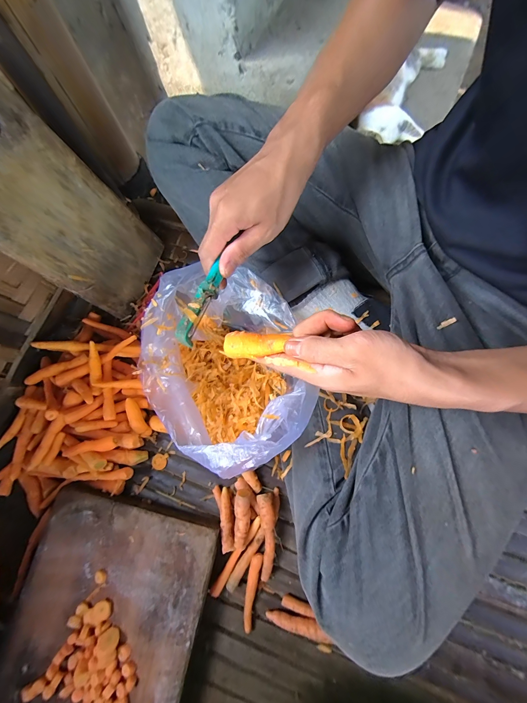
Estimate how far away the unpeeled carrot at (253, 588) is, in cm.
35.0
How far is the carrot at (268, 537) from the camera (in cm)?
35.7
